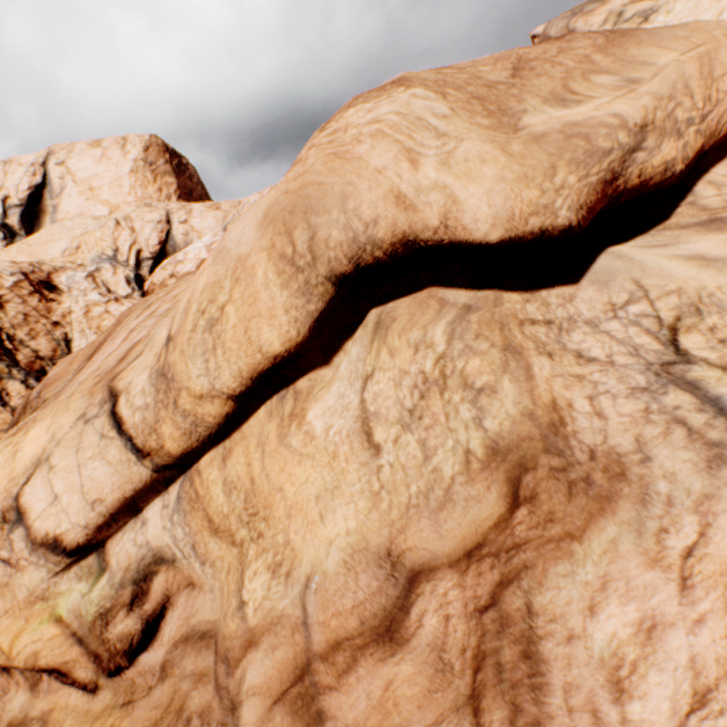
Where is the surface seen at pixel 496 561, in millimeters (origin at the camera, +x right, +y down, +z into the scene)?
(1738, 2587, 5660)

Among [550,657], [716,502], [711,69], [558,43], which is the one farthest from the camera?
[558,43]

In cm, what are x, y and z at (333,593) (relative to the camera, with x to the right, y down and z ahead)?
(-40, 308, 577)

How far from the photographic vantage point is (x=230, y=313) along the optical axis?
636cm

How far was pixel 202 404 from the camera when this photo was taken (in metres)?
6.56

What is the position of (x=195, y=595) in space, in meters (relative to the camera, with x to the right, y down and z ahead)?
(-2.86, 3.95, 7.34)

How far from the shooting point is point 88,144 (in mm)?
64574

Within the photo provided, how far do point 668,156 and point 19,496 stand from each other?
11.2 meters

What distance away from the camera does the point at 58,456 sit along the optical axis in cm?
727

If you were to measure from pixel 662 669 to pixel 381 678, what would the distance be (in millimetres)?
3183

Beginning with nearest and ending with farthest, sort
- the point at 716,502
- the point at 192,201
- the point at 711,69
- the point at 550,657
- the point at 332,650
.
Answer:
1. the point at 716,502
2. the point at 550,657
3. the point at 332,650
4. the point at 711,69
5. the point at 192,201

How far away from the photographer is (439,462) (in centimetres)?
614

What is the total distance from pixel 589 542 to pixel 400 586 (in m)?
2.48

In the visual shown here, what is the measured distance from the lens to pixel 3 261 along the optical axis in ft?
111

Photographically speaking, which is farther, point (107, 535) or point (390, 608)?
point (107, 535)

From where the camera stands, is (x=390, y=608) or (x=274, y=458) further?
(x=274, y=458)

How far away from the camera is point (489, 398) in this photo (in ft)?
19.5

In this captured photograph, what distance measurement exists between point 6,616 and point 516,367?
9575 millimetres

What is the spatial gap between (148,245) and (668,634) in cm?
4484

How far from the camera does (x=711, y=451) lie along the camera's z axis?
4.64 metres

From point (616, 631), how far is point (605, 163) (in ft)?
18.8

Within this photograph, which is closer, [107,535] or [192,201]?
[107,535]

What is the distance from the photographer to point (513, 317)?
6563 millimetres
